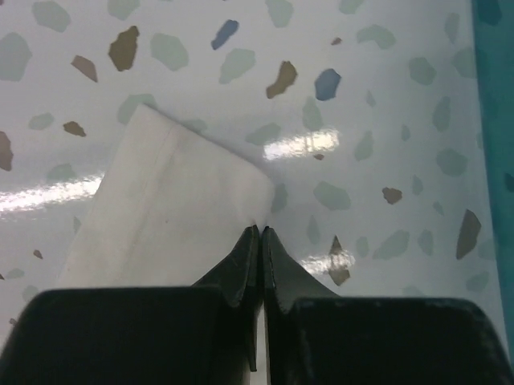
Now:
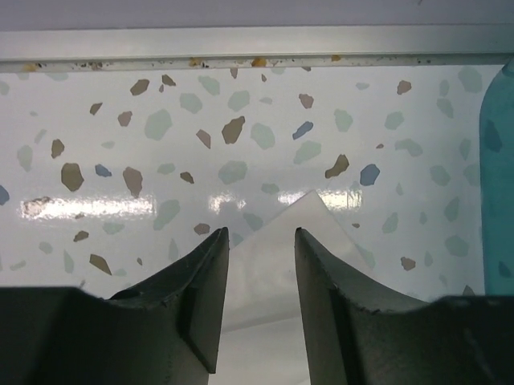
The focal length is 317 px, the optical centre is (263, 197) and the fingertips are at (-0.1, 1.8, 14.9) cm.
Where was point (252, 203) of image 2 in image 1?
[174, 149]
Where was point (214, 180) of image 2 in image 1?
[113, 126]
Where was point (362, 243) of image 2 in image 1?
[330, 179]
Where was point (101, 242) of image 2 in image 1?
out of view
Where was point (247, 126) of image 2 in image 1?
[144, 40]
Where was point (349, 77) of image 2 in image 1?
out of view
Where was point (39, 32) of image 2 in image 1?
out of view
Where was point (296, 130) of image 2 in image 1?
[216, 35]
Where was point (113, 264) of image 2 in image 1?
[3, 266]
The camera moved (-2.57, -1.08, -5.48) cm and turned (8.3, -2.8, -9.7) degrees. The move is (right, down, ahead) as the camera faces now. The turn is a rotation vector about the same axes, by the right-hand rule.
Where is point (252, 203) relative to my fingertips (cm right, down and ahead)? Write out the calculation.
In image 1: (174, 149)
Lens distortion: small
Corrected for the turn = (174, 149) rotated by (-8.3, 2.8, 9.7) degrees = (197, 183)
Parallax in x = 197 − 252 = -55 px
Pixels from centre = 197 − 263 = -66 px
Depth = (focal length × move right − pixels from centre × move ahead) / parallax = (317 × (-2.57) − (-66) × (-5.48)) / (-55) = (-814.69 − 361.68) / (-55) = -1176.37 / (-55) = 21.4 cm
Right of the camera = (x − centre x) × depth / focal length = (252 − 263) × 21.4 / 317 = -0.7 cm
Down from the camera = (y − centre y) × depth / focal length = (203 − 197) × 21.4 / 317 = 0.4 cm
Offset = (right, down, depth) − fingertips = (-0.7, 0.4, 21.4) − (-0.1, 1.8, 14.9) = (-0.6, -1.4, 6.5) cm
Between the fingers? no
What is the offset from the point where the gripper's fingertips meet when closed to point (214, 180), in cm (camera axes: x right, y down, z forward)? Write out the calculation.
In image 1: (113, 126)
Lens distortion: small
Corrected for the turn = (113, 126) rotated by (-8.3, 2.8, 9.7) degrees = (145, 152)
Parallax in x = 145 − 214 = -69 px
Pixels from centre = 145 − 263 = -118 px
Depth = (focal length × move right − pixels from centre × move ahead) / parallax = (317 × (-2.57) − (-118) × (-5.48)) / (-69) = (-814.69 − 646.64) / (-69) = -1461.33 / (-69) = 21.2 cm
Right of the camera = (x − centre x) × depth / focal length = (214 − 263) × 21.2 / 317 = -3.3 cm
Down from the camera = (y − centre y) × depth / focal length = (180 − 197) × 21.2 / 317 = -1.1 cm
Offset = (right, down, depth) − fingertips = (-3.3, -1.1, 21.2) − (-0.1, 1.8, 14.9) = (-3.2, -2.9, 6.3) cm
Between the fingers? no
